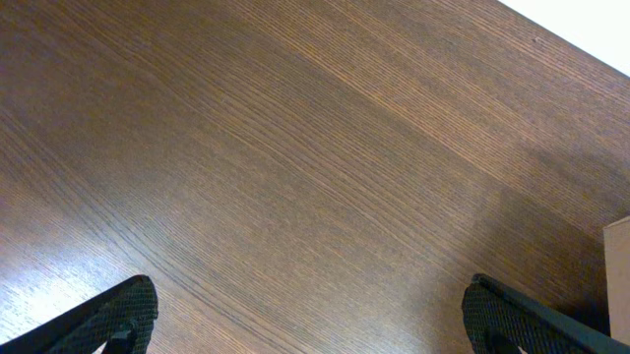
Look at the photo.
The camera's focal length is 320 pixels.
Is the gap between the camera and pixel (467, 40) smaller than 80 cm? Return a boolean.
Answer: True
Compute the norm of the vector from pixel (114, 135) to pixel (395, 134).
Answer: 29.5 cm
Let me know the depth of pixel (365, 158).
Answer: 32.4 cm
